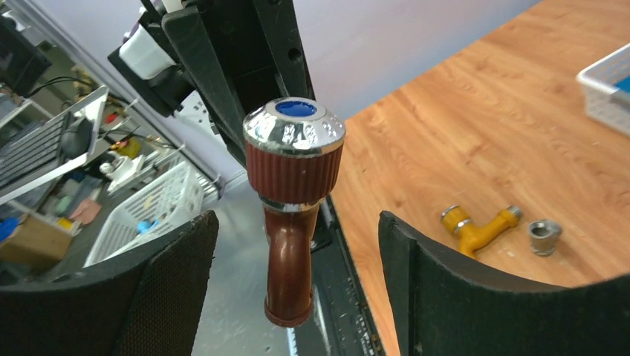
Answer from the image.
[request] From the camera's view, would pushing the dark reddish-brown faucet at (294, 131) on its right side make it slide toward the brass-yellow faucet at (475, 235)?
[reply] No.
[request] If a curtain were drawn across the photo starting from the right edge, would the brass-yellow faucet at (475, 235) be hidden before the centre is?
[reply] Yes.
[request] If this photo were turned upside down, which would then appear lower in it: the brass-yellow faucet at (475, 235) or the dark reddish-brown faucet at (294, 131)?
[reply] The dark reddish-brown faucet.
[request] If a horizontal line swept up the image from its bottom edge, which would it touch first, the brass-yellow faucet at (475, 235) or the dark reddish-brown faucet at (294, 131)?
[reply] The brass-yellow faucet.
